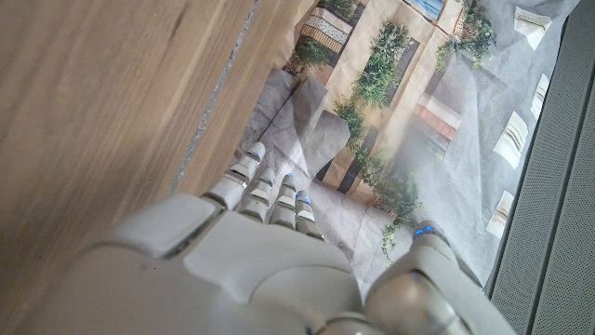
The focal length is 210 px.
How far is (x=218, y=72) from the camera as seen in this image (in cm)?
26.1

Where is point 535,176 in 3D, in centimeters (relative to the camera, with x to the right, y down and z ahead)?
(135.0, 0.8, 119.7)

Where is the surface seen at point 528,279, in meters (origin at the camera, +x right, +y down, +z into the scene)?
(1.164, 0.495, 1.067)

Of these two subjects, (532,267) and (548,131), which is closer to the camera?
(532,267)

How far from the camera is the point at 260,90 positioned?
517 mm

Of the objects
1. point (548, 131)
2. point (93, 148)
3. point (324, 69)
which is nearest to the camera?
point (93, 148)

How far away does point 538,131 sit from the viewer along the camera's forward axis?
1.257m

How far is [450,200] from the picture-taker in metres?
0.604

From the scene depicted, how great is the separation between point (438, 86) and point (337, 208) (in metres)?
0.439

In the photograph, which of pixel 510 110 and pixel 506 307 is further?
pixel 506 307

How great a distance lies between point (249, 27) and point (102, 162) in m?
0.251

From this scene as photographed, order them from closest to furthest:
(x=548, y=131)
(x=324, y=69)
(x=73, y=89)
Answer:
(x=73, y=89)
(x=324, y=69)
(x=548, y=131)

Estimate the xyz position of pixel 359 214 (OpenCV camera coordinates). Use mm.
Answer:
(167, 104, 594)

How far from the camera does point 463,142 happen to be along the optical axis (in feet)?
2.006

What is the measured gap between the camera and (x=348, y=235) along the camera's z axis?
57.2 cm

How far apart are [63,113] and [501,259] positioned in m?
1.735

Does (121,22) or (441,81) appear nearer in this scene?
(121,22)

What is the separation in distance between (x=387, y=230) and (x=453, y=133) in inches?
12.74

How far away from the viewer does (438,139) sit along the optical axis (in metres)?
0.599

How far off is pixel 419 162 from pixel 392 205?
13.7 centimetres

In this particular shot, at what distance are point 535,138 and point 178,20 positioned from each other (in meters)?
1.881

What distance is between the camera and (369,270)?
57.0 centimetres

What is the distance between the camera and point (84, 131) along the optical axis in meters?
0.123
